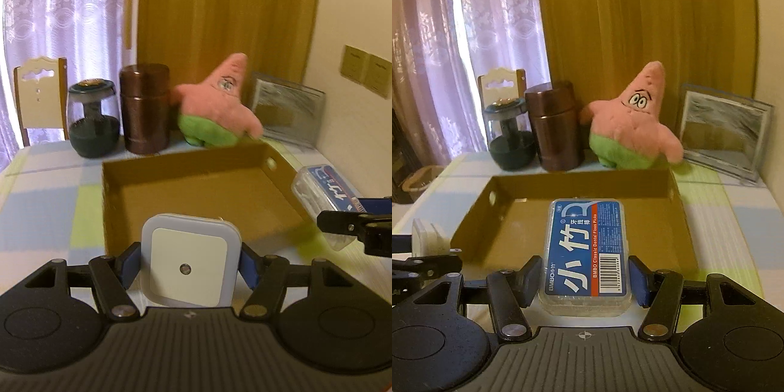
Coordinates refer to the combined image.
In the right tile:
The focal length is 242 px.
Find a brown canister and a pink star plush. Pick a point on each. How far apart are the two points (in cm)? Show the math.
Brown canister: at (554, 125), depth: about 48.7 cm
Pink star plush: at (633, 122), depth: about 43.7 cm
Gap across the image: about 15.6 cm
Depth gap = 48.7 - 43.7 = 5.0 cm
Distance = sqrt(gap across the image^2 + depth gap^2) = sqrt(15.6^2 + 5.0^2) = 16.4 cm
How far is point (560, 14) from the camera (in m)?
0.411
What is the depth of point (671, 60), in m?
0.443
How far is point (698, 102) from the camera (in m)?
0.457
